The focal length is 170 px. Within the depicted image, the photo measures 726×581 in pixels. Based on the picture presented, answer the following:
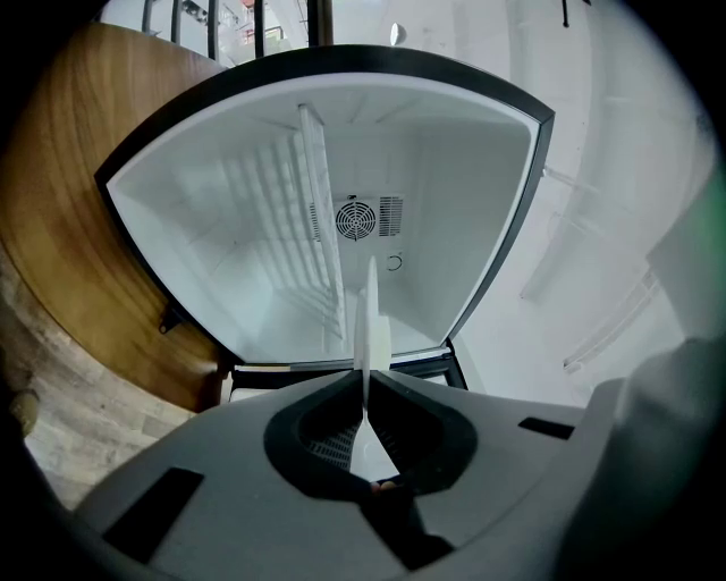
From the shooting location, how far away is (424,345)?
345 mm

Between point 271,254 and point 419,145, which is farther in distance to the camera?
point 271,254

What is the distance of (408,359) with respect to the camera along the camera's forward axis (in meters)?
0.33

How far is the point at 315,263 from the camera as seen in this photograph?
41.2 cm

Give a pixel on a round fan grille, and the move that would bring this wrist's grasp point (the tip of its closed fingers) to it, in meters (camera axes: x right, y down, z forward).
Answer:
(354, 219), offset (-0.029, -0.204, 0.242)

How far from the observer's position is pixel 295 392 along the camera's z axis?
72mm

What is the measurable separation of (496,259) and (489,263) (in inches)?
0.40

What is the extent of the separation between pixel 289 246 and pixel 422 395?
1.285ft

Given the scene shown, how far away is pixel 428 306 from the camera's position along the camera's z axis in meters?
0.36

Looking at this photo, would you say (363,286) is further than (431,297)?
Yes

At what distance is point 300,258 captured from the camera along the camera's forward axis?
395 mm

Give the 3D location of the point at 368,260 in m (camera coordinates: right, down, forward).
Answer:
(0.010, -0.074, 0.428)

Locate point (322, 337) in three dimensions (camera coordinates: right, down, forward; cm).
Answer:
(-9.1, 10.5, 36.2)

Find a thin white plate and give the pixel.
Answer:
(371, 322)

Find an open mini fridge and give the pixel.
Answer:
[227,228]

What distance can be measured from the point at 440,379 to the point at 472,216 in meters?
0.31

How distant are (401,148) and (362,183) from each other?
10.0cm

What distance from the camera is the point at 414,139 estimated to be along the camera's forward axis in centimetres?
24.8

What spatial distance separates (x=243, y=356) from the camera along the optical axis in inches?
12.22

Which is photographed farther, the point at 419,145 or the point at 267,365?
the point at 267,365
